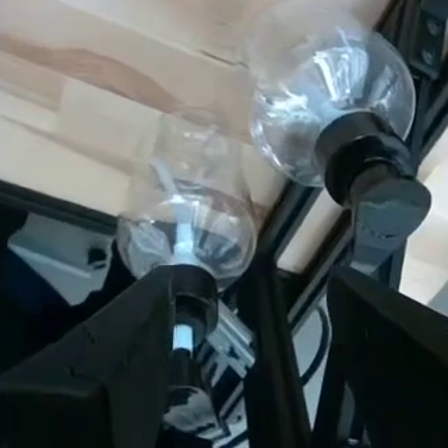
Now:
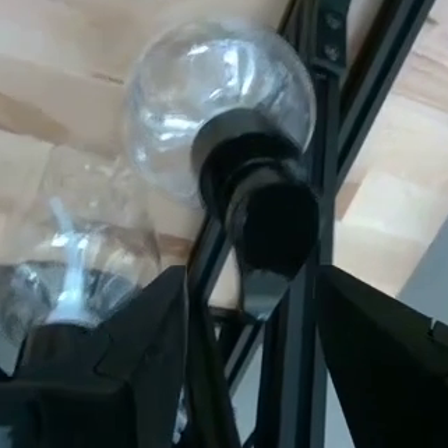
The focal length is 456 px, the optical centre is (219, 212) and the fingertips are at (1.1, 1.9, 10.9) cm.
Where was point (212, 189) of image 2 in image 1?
[334, 177]
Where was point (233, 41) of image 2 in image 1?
[351, 49]
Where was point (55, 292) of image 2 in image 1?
[171, 241]
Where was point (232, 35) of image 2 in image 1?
[350, 44]
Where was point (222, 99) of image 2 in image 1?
[344, 101]
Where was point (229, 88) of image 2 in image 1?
[350, 92]
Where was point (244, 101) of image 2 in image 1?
[363, 104]
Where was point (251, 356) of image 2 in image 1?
[316, 304]
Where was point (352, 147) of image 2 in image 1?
[429, 139]
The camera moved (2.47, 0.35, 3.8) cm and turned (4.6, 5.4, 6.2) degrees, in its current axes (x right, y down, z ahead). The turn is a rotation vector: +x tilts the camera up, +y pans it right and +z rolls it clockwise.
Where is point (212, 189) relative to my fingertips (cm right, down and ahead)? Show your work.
Same point in image 1: (334, 177)
Lens distortion: small
With the camera's turn undone = (334, 177) rotated by (-4.6, -5.4, -6.2) degrees = (287, 204)
Disparity in x = 287 − 212 = 75 px
Pixels from centre = 287 − 219 = 68 px
Depth = (focal length × move right − pixels from centre × move ahead) ÷ disparity = (456 × 2.47 − 68 × 3.8) ÷ 75 = (1126.32 − 258.4) ÷ 75 = 867.92 ÷ 75 = 11.6 cm
Right of the camera = (x − centre x) × depth ÷ focal length = (212 − 219) × 11.6 ÷ 456 = -0.2 cm
Down from the camera = (y − centre y) × depth ÷ focal length = (189 − 212) × 11.6 ÷ 456 = -0.6 cm
Offset = (right, down, depth) − fingertips = (-0.2, -0.6, 11.6) − (1.1, 1.9, 10.9) = (-1.3, -2.5, 0.7) cm
If I closed now, would that point be between the fingertips? no
